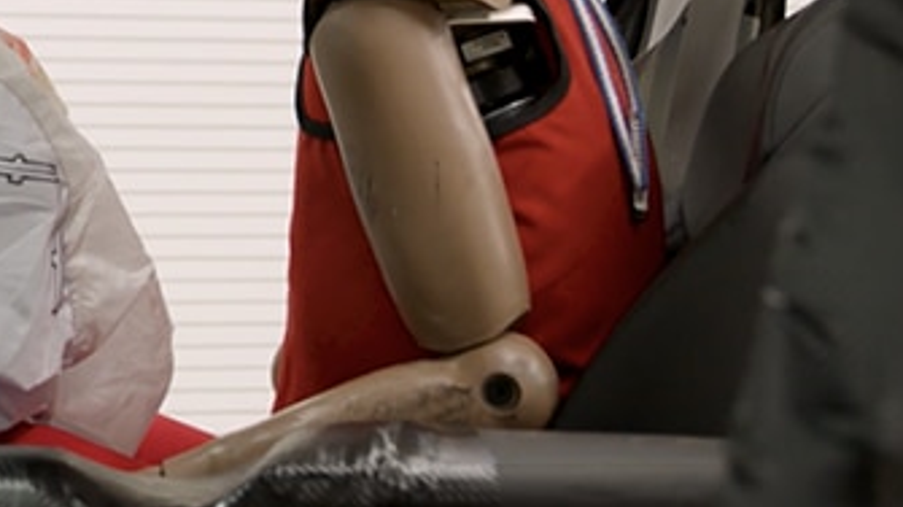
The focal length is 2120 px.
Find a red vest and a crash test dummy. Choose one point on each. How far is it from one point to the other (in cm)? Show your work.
Red vest: pixel (540, 190), depth ≈ 176.9 cm
Crash test dummy: pixel (432, 87), depth ≈ 167.9 cm
Gap across the image ≈ 13.2 cm
Depth gap = 176.9 − 167.9 = 9.0 cm
Distance = √(gap across the image² + depth gap²) = √(13.2² + 9.0²) = 16.0 cm
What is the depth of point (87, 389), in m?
1.602
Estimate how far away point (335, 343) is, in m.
1.847
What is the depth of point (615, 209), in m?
1.797
